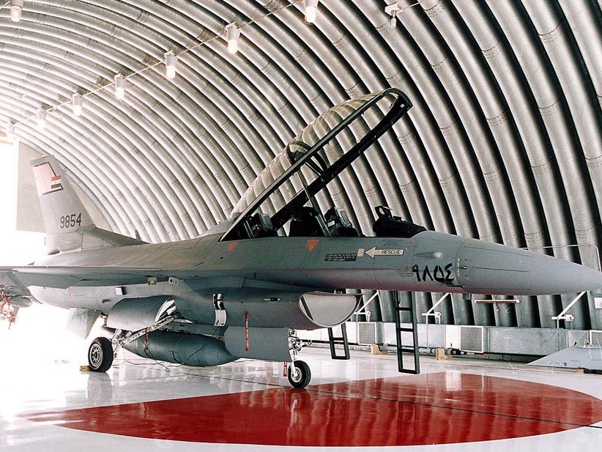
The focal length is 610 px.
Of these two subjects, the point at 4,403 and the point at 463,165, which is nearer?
the point at 4,403

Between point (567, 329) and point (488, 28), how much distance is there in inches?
236

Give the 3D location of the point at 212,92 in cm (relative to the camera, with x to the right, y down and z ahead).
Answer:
(-227, -337, 1547)

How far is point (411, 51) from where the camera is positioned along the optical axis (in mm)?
11915

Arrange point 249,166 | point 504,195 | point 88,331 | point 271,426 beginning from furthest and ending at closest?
point 249,166
point 504,195
point 88,331
point 271,426

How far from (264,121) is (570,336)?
334 inches

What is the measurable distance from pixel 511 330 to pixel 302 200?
6762mm

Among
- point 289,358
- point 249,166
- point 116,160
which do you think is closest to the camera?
point 289,358

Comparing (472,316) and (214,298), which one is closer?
(214,298)

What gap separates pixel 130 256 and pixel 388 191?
624cm

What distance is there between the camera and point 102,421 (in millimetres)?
5704

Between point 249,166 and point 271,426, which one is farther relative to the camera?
point 249,166

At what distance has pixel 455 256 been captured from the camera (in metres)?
7.10

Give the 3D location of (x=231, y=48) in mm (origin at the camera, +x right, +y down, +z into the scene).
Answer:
(-1343, -3410, 11825)

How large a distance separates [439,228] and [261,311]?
669 centimetres

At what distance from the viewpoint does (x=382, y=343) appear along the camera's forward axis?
15.2 m

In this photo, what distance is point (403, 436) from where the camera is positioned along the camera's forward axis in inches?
212

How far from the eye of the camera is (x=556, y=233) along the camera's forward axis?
11922 mm

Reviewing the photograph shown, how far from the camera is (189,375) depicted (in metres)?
10.0

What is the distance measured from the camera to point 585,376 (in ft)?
36.1

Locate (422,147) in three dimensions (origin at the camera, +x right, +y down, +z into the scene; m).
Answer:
(2.59, -1.67, 13.28)

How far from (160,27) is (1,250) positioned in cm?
1001

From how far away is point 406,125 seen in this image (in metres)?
13.2
